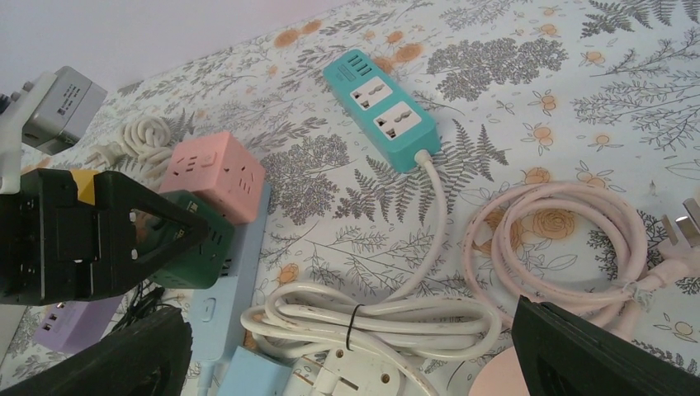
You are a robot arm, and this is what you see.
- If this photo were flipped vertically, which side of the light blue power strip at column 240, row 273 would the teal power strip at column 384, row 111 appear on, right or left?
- Right
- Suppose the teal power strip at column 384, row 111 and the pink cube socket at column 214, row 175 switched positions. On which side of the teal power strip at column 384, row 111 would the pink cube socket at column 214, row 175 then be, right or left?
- Right
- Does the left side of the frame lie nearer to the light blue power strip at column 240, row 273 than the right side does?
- Yes
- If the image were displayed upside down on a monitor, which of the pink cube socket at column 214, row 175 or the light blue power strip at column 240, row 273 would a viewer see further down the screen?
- The pink cube socket
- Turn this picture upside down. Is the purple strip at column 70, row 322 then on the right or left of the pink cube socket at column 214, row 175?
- Right
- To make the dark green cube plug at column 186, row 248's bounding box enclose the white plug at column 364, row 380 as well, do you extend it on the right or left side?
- Right
